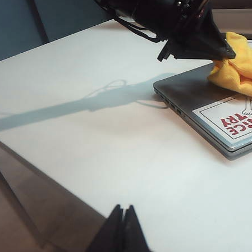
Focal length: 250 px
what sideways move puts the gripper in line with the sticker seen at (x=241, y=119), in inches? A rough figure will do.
Right 5 inches
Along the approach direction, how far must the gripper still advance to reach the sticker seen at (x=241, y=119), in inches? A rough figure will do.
9 inches
